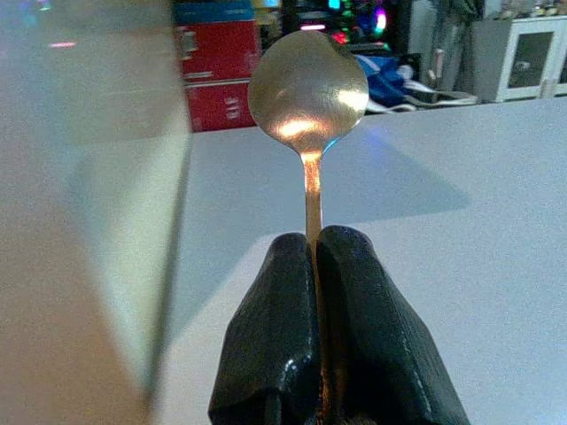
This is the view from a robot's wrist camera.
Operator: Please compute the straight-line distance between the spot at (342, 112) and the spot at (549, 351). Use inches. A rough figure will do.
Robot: 7 inches
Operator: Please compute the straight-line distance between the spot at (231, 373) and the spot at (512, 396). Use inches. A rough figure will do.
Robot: 7 inches
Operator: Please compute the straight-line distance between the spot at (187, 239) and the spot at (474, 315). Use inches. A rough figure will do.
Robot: 9 inches
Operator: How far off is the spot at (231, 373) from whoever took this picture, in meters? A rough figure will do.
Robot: 0.06 meters
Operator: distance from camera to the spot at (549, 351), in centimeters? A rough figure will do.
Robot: 20 centimeters
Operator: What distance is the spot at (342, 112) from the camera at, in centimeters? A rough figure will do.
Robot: 12 centimeters
